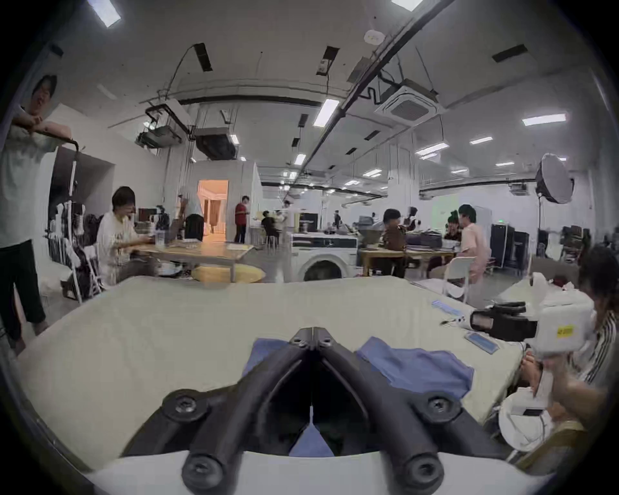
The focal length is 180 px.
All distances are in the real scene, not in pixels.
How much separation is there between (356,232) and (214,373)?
1.75 m

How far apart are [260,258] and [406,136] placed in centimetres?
713.4

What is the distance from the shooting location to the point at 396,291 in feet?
3.41

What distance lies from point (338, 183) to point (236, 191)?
5174mm

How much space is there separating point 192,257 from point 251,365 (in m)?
0.90

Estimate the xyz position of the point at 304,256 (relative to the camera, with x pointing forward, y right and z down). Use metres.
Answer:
(1.499, -0.040, 0.066)

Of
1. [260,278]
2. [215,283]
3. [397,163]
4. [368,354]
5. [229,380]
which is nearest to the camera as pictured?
[229,380]

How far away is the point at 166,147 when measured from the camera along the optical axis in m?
4.17

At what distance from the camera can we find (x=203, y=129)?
388.1cm

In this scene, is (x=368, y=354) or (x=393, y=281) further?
(x=393, y=281)

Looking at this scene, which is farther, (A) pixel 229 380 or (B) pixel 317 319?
(B) pixel 317 319

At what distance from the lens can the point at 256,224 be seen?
6.30m

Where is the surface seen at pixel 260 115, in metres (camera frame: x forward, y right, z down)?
(5.695, -1.878, -5.068)

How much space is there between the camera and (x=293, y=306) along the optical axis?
812 mm

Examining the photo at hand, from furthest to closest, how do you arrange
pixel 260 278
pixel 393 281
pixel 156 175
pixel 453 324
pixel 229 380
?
pixel 156 175, pixel 260 278, pixel 393 281, pixel 453 324, pixel 229 380

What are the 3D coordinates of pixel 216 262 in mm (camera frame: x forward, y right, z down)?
(1085, -597, 90)

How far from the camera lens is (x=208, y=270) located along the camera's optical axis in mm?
1762

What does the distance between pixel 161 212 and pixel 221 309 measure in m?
2.66

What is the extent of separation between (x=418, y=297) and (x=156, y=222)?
323.8cm

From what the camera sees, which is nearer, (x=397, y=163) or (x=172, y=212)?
(x=172, y=212)

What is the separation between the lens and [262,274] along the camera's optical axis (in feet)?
6.09

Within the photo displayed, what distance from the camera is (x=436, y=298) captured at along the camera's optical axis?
0.90 meters

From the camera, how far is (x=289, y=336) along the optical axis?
567 millimetres
